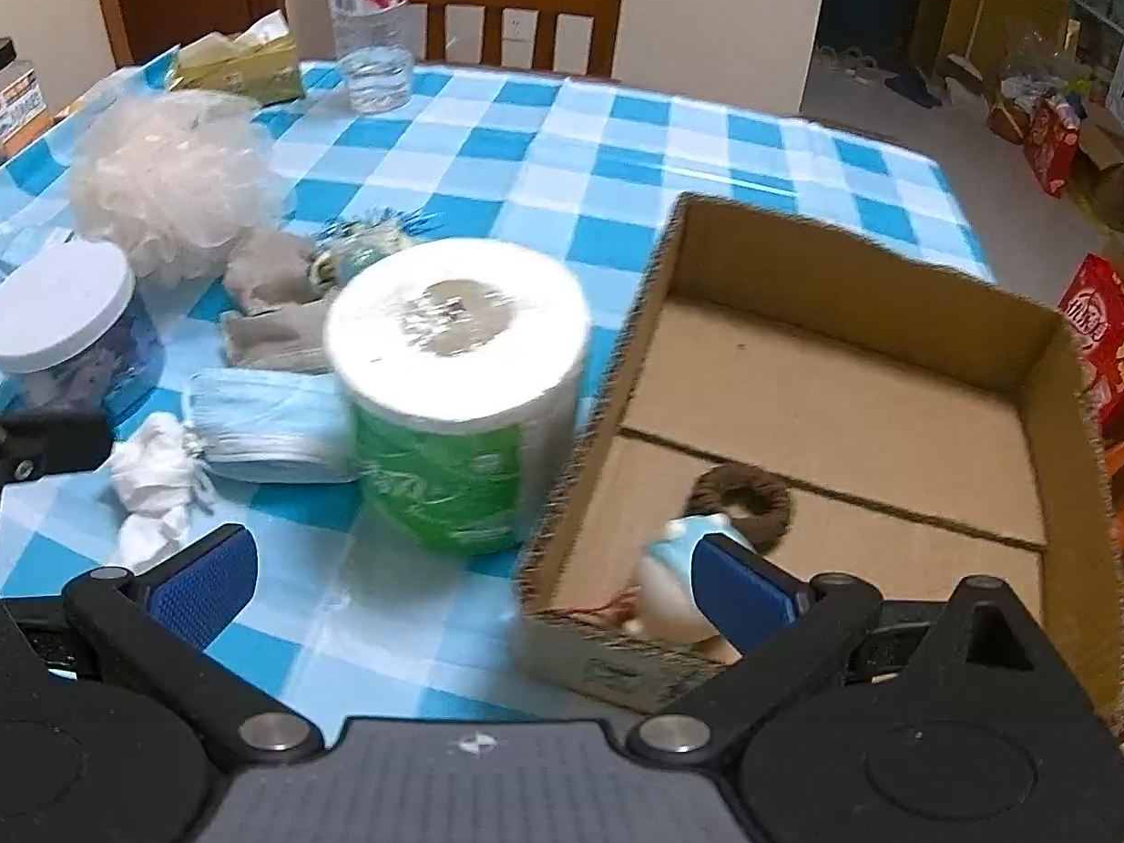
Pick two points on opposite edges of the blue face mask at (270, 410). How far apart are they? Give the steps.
Actual size ~ 5.5 cm
Edge pixels: (270, 371), (270, 482)
Apparent size = 482 - 371 = 111 px
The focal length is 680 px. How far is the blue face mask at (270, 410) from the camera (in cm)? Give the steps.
Distance = focal length * actual size / apparent size = 680 * 5.5 / 111 = 33.7 cm
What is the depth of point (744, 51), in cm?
186.8
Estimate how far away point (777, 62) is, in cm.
185.4
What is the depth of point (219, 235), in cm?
37.6
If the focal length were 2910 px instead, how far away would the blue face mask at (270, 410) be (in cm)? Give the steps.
Distance = focal length * actual size / apparent size = 2910 * 5.5 / 111 = 144.2 cm
